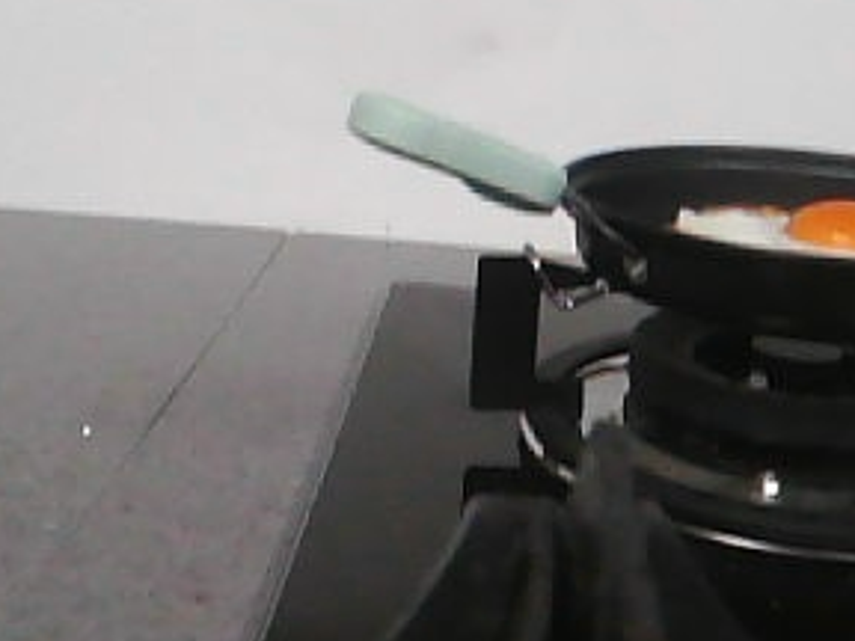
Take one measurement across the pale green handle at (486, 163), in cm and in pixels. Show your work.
Real size ≈ 6.4 cm
Edge pixels: (351, 108), (562, 194)
Size in the image = √((562 − 351)² + (194 − 108)²) = 228 px
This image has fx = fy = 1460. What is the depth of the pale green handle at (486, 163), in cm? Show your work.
Distance from the camera = focal length × real size / size in the image = 1460 × 6.4 / 228 = 41.0 cm
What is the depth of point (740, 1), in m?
0.71
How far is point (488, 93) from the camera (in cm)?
72.4
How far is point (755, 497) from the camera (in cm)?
42.4
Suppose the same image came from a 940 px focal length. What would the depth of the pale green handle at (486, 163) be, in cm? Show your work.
Distance from the camera = focal length × real size / size in the image = 940 × 6.4 / 228 = 26.4 cm
